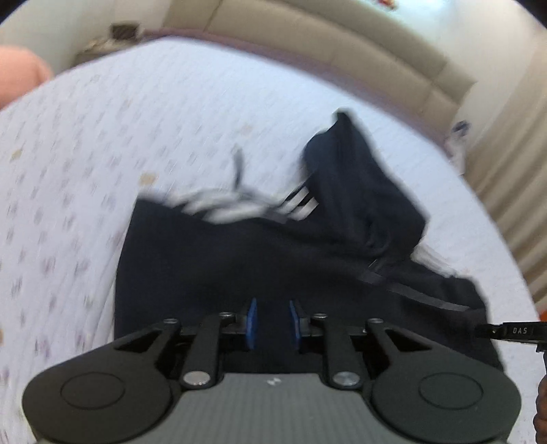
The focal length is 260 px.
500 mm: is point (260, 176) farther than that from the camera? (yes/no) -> no
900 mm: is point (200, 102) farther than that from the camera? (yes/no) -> no
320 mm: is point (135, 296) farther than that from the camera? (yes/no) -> no
